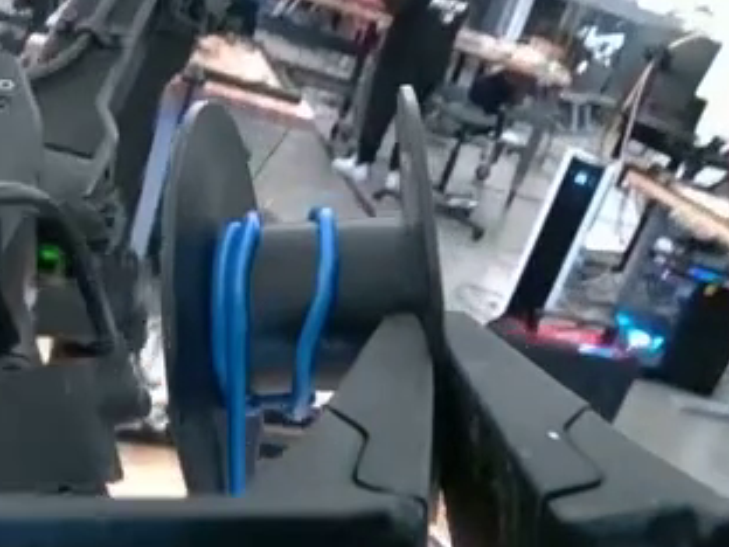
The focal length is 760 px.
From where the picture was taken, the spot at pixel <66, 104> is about 0.347 metres away.
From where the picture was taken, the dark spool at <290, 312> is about 0.117 metres away.
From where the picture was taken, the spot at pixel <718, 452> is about 2.942 metres away.
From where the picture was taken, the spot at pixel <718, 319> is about 3.253 metres away.
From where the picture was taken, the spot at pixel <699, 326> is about 3.274 metres away.
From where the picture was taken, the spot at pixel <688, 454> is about 2.846 metres away.
